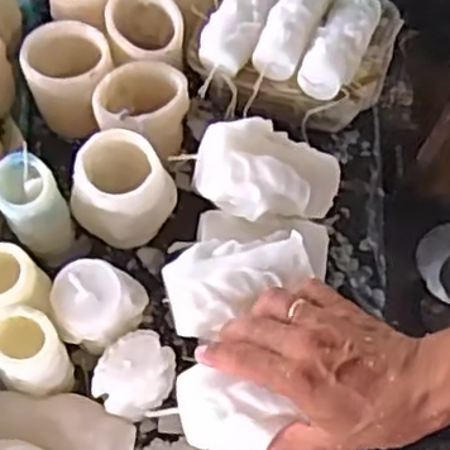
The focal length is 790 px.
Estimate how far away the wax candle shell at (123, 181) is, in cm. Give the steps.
Edge pixels: (123, 128), (123, 249)
Real size ~ 9.8 cm
Size in the image = 249 - 128 = 121 px
Depth = focal length * real size / size in the image = 790 * 9.8 / 121 = 64.0 cm
